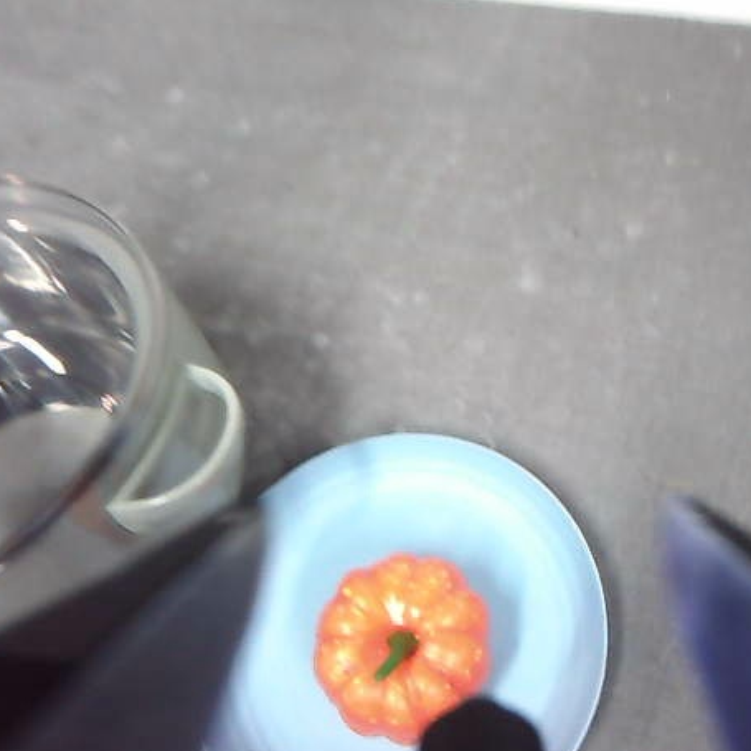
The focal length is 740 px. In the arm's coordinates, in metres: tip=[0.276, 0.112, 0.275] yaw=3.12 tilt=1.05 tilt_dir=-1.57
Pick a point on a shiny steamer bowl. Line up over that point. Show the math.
Shiny steamer bowl: at (86, 415)
Spot straight below the gripper: (473, 705)
Gap right in the image ≈ -0.233 m
Gap up in the image ≈ 0.193 m
Image right, in the arm's axes = (cos(yaw), sin(yaw)) = (cos(3.12), sin(3.12)) = (-1.000, 0.022)
Image up, in the arm's axes = (-sin(yaw), cos(yaw)) = (-0.022, -1.000)
Move = gap right · image right + gap up · image up = -0.233 · (-1.000, 0.022) + 0.193 · (-0.022, -1.000) = (0.229, -0.198) m
Target = tip + move = (0.276, 0.112) + (0.229, -0.198) = (0.505, -0.086) m
Length of the move = √(0.229² + (-0.198)²) = 0.303 m
Lined up before moving (within 0.02 m)? 0.303 ≥ 0.02, so no
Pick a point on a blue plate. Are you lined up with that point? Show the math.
Blue plate: at (380, 497)
Spot straight below the gripper: (473, 705)
Gap right in the image ≈ -0.053 m
Gap up in the image ≈ 0.138 m
Image right, in the arm's axes = (cos(yaw), sin(yaw)) = (cos(3.12), sin(3.12)) = (-1.000, 0.022)
Image up, in the arm's axes = (-sin(yaw), cos(yaw)) = (-0.022, -1.000)
Move = gap right · image right + gap up · image up = -0.053 · (-1.000, 0.022) + 0.138 · (-0.022, -1.000) = (0.050, -0.139) m
Target = tip + move = (0.276, 0.112) + (0.050, -0.139) = (0.326, -0.027) m
Length of the move = √(0.050² + (-0.139)²) = 0.148 m
Lined up (within 0.02 m)? 0.148 ≥ 0.02, so no
